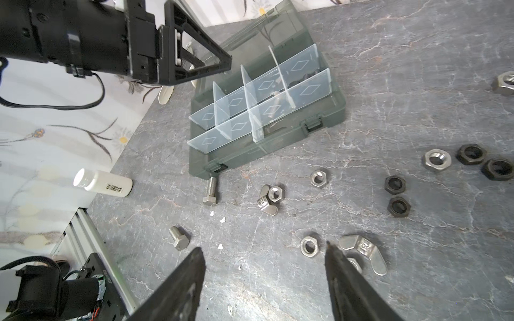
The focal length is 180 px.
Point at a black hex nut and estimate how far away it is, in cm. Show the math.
Position in the image: (472, 154)
Opposite edges: (471, 144), (471, 164)
Span in pixels = 164 - 144 = 20 px
Physical span ≈ 2.3 cm
Distance = focal length · physical span / span in pixels = 180 · 2.3 / 20 = 20.7 cm
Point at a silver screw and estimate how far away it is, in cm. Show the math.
Position in the image: (181, 241)
Opposite edges: (169, 229), (185, 247)
Span in pixels = √((185 - 169)² + (247 - 229)²) = 24 px
Physical span ≈ 4.8 cm
Distance = focal length · physical span / span in pixels = 180 · 4.8 / 24 = 36.0 cm
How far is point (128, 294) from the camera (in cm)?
36.3
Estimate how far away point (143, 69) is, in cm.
17.2
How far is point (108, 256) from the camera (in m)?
0.431
